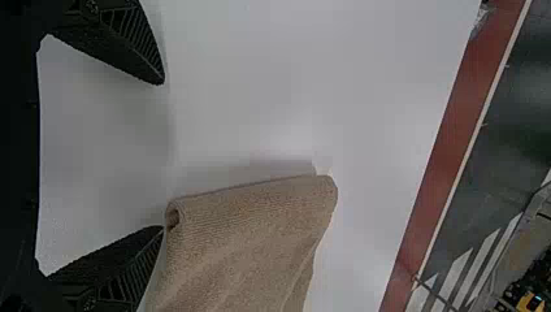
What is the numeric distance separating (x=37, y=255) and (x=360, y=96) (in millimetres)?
288

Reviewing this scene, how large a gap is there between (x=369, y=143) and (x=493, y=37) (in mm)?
2411

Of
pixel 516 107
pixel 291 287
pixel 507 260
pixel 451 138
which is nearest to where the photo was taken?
pixel 291 287

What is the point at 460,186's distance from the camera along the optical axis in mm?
2786

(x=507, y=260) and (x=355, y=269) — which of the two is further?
(x=507, y=260)

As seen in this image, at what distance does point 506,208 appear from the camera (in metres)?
4.125

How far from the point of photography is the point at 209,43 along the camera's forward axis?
0.185 m

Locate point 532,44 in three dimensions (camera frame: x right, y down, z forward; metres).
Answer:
(2.213, -0.950, 2.409)

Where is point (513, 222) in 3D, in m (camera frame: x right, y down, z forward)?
(4.122, 1.178, 4.818)

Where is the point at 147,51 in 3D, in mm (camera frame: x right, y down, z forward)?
(-69, -56, 151)

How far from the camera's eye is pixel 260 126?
0.763 ft

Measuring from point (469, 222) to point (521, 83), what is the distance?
169.8 cm

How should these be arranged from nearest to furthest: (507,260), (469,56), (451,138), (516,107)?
(469,56), (451,138), (516,107), (507,260)

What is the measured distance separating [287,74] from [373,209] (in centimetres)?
25.1

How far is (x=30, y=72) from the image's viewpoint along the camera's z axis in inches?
3.62

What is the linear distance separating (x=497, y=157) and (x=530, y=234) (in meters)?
4.063

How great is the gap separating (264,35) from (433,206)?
2.915 metres

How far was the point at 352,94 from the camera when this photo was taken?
0.275 meters

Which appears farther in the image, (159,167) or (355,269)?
(355,269)

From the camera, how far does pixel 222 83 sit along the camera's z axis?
0.658 feet

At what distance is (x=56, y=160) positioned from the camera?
164mm

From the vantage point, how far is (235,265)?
0.828 ft

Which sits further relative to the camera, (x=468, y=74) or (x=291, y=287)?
(x=468, y=74)
